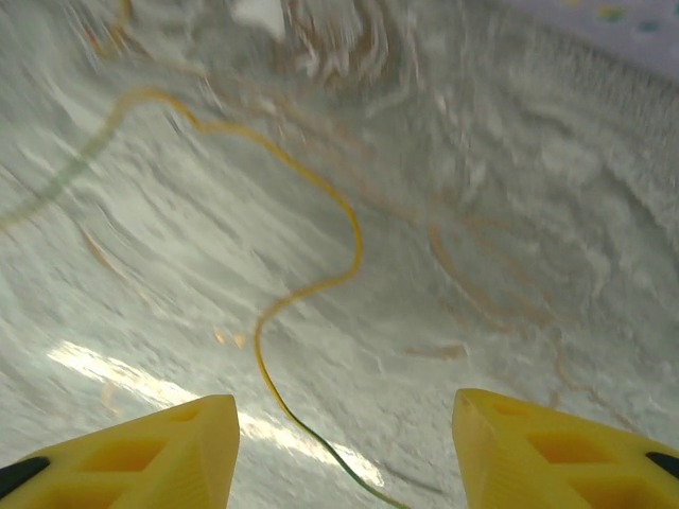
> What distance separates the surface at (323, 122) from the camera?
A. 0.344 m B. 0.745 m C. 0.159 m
C
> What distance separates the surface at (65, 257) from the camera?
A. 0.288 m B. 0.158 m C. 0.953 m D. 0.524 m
B
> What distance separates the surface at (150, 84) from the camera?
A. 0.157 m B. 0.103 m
A
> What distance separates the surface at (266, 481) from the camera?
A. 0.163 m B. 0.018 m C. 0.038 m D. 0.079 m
A
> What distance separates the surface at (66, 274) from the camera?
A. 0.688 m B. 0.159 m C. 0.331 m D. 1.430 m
B
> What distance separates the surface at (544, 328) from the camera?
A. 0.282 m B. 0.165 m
B
